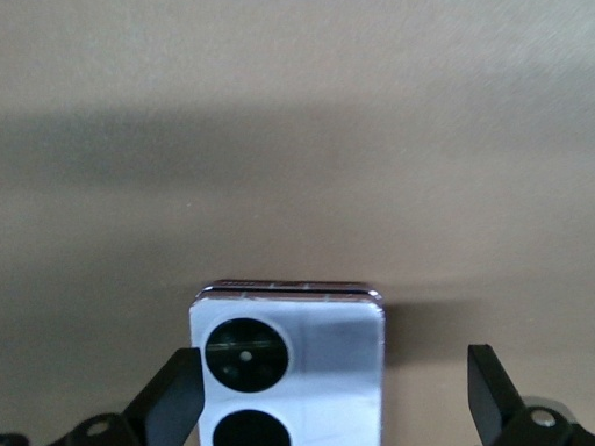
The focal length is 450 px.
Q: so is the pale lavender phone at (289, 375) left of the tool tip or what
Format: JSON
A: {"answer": true}
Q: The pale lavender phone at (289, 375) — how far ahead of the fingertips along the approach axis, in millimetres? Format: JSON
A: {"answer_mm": 9}
